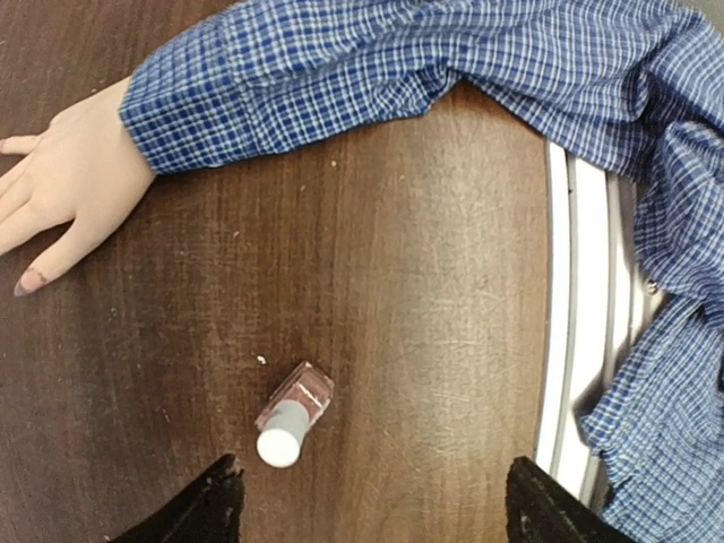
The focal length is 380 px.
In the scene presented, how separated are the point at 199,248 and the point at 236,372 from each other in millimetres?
68

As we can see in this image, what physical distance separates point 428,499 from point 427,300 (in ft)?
0.39

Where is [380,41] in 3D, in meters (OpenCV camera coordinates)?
(0.004, -0.108, 0.148)

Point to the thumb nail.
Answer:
[28, 284]

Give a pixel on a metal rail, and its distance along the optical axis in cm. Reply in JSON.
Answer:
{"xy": [571, 318], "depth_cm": 19.8}

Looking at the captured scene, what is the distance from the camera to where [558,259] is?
0.20 m

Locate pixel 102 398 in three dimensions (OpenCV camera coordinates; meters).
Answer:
(-0.162, 0.070, 0.183)

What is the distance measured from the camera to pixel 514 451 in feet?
0.65

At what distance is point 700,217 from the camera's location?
14.2 centimetres

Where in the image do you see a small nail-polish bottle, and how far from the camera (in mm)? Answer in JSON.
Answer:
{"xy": [295, 411], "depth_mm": 143}

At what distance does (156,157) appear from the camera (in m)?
0.15

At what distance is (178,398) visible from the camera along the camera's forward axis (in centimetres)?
18.6

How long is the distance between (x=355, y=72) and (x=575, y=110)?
0.12 meters

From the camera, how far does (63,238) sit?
16.0 cm

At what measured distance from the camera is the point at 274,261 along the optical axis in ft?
0.61

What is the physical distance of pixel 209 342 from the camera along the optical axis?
186 mm

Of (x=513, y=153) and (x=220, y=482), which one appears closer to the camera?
(x=220, y=482)

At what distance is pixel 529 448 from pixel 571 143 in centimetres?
18.1

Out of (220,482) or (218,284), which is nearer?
(220,482)
